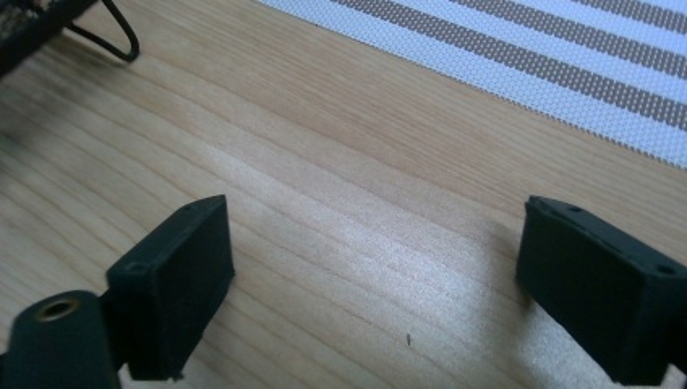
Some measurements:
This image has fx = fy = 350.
**Checking: how far is point 216,367 from my camera right now? (in cm)**
9.4

**What depth would a depth sensor at the camera report for point 650,164? (in cm)**
11.2

**I'd like the distance from the camera to point 653,326. (in cm)**
5.8

**what is distance of point 443,239 to the camera
(in cm)**
10.5

**What is the distance between the camera and point 358,107? (in cm)**
12.5

**For the log: distance between point 216,367 and point 307,316? (in cm)**
2.7

**What depth would a depth sensor at the camera report for point 307,316? (in cm)**
9.8

**Give me the depth of point 85,229. (in cm)**
11.1

